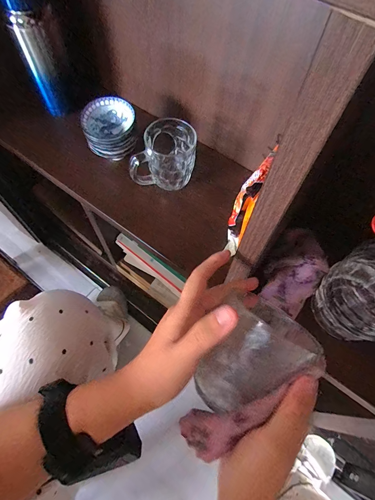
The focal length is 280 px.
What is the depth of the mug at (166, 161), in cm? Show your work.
Edge pixels: (165, 117), (165, 190)
True size ≈ 11.4 cm
Size in the image = 190 - 117 = 73 px
Distance from the camera = focal length × true size / size in the image = 280 × 11.4 / 73 = 43.7 cm
